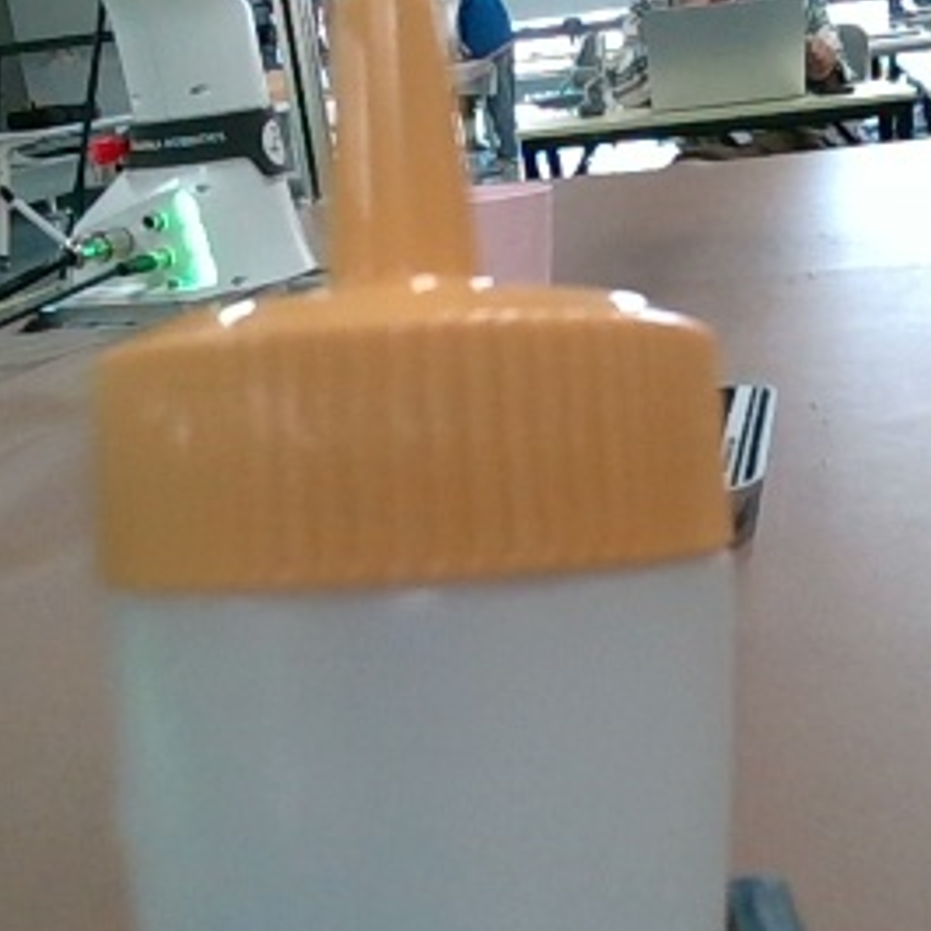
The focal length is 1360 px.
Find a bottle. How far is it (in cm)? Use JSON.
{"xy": [418, 523], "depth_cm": 9.7}
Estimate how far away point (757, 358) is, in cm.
73.8
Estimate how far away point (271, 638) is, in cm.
9.8
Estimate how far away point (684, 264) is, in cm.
103.8
